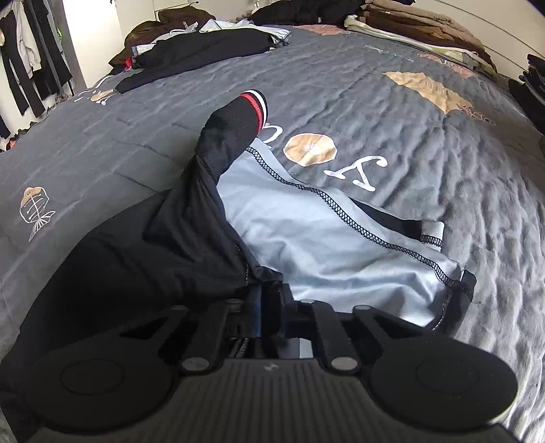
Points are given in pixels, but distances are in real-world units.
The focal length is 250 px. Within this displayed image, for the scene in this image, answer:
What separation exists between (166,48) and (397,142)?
59.3cm

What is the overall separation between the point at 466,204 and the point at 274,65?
45.3 cm

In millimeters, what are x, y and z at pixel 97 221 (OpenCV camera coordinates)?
(-178, -9, 219)

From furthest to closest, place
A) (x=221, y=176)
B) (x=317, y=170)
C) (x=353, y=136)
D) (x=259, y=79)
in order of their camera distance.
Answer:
(x=259, y=79) → (x=353, y=136) → (x=317, y=170) → (x=221, y=176)

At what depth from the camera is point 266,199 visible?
16.6 cm

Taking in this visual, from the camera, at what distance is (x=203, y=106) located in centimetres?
34.5

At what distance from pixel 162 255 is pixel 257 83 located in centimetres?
36.8

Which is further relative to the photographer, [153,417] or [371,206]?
[371,206]

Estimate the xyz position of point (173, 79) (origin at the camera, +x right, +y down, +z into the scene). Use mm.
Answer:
(-205, -317, 442)

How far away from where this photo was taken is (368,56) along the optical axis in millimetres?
542

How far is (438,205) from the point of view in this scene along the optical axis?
0.211 metres

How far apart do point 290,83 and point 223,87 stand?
11.5 cm

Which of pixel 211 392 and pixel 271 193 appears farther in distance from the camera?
pixel 271 193

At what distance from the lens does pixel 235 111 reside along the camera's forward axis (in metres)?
0.182

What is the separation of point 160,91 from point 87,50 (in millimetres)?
1728

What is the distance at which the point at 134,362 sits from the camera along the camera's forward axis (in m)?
0.050

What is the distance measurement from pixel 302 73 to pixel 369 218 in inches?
14.83

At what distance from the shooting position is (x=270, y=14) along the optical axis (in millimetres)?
955

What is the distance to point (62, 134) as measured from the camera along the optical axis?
0.364 meters

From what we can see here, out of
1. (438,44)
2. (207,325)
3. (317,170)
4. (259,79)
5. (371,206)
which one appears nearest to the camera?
(207,325)

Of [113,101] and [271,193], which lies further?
[113,101]

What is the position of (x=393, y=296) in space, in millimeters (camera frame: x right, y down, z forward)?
(84, 45, 153)

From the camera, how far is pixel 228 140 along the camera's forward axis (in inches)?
7.07
